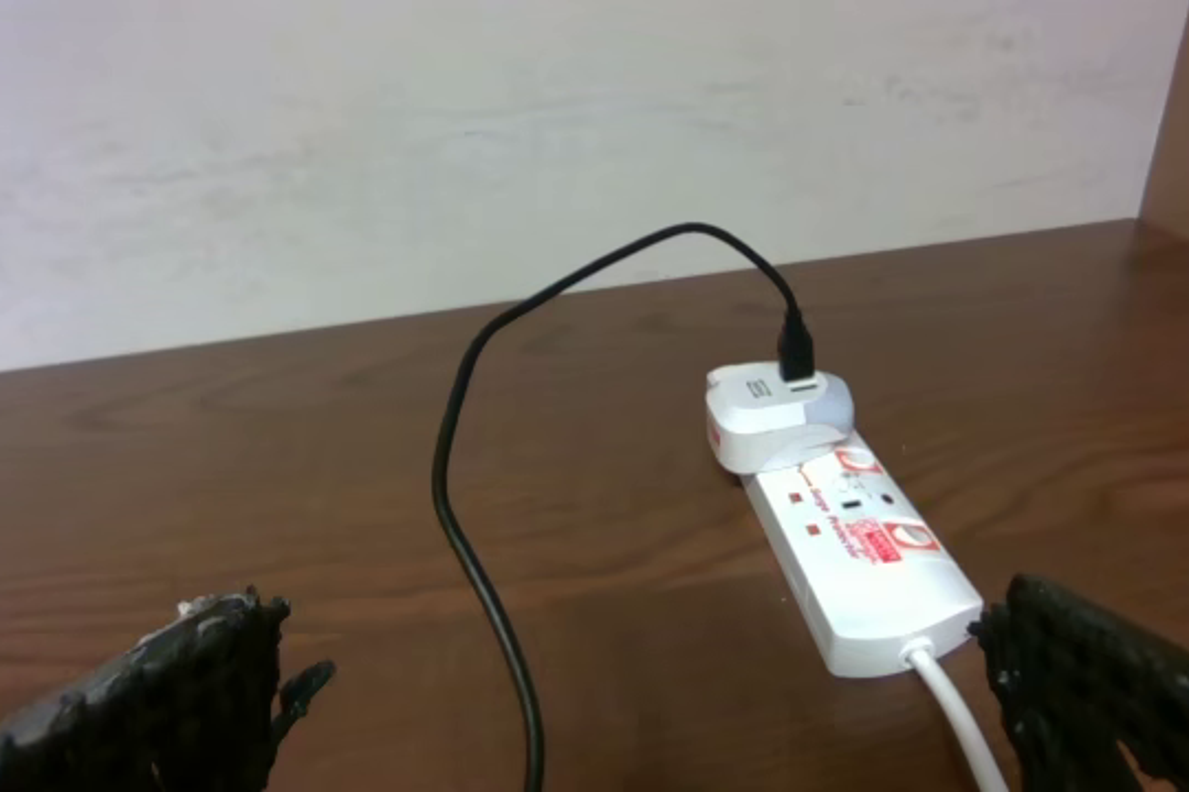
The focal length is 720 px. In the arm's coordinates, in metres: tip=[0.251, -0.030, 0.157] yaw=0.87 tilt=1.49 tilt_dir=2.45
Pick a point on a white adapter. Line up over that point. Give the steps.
White adapter: pixel (778, 414)
Where the gripper would land: below the picture
Gap right in the picture ≈ 0.063 m
Gap up in the picture ≈ 0.220 m
Picture right, in the arm's axes = (cos(yaw), sin(yaw)) = (cos(0.87), sin(0.87)) = (0.645, 0.764)
Picture up, in the arm's axes = (-sin(yaw), cos(yaw)) = (-0.764, 0.645)
Move = gap right × picture right + gap up × picture up = 0.063 × (0.645, 0.764) + 0.220 × (-0.764, 0.645) = (-0.127, 0.190) m
Target = tip + move = (0.251, -0.030) + (-0.127, 0.190) = (0.124, 0.160) m
Distance to move = √((-0.127)² + 0.190²) = 0.229 m
Lined up before moving (within 0.02 m)? 0.229 ≥ 0.02, so no
